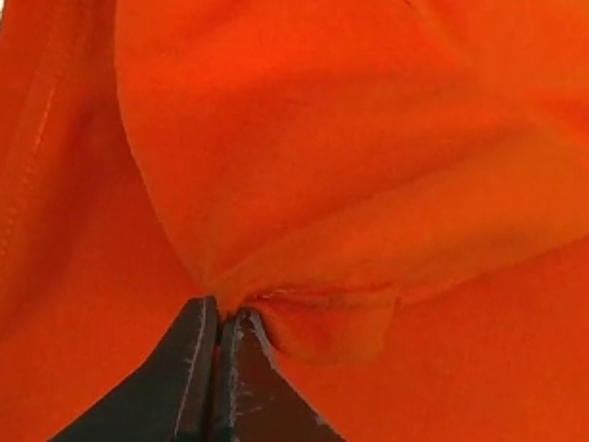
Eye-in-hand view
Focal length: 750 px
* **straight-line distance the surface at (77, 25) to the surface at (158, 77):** 1.5 in.
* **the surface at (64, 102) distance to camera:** 10.0 in.
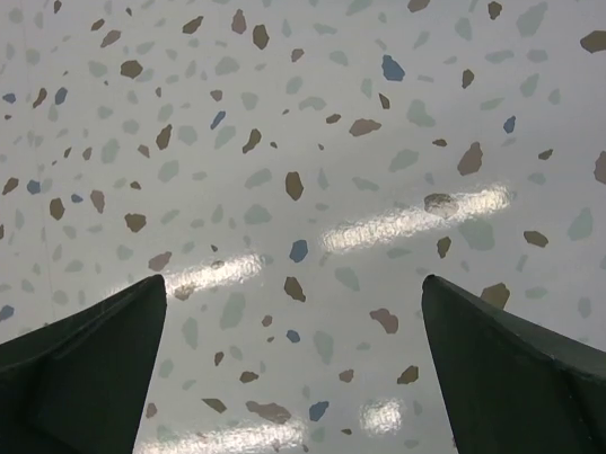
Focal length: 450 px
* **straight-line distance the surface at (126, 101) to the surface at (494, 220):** 11.4 in.
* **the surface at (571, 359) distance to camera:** 3.1 in.
